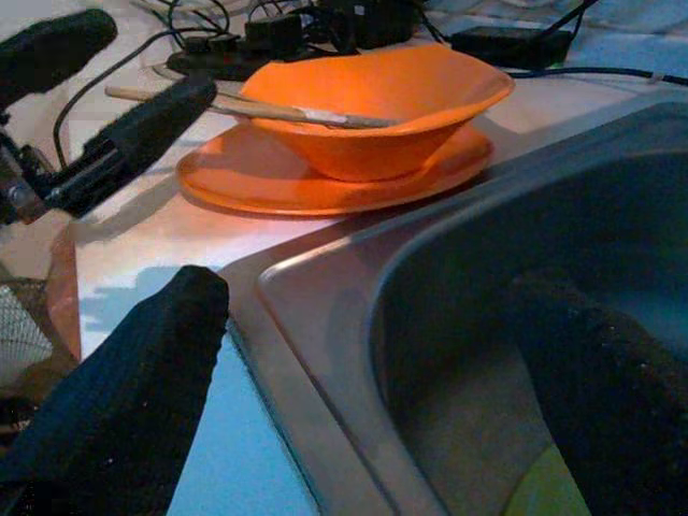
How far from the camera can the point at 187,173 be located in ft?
1.054

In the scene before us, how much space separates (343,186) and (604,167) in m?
0.197

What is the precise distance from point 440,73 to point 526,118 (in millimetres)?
101

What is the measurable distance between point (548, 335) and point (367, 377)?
11.0cm

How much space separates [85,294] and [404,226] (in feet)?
0.627

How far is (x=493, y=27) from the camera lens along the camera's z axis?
0.550 m

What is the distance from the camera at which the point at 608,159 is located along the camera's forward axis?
319mm

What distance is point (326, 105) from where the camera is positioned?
0.359 m

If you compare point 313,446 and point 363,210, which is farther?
point 363,210

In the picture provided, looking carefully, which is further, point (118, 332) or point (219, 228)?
point (219, 228)

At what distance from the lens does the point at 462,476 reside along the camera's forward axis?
1.012 ft

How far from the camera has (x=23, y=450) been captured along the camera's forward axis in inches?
2.20

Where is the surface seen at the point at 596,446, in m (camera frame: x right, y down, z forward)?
(0.042, 0.032, 0.071)

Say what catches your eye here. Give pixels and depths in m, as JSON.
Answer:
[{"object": "bowl", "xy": [376, 97], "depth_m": 0.360}]

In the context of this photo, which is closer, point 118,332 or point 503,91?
point 118,332

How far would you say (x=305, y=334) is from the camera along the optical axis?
202 mm

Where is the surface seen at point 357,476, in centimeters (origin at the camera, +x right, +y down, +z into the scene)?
(0.4, 7.4, 14.3)

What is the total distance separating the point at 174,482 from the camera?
72 mm
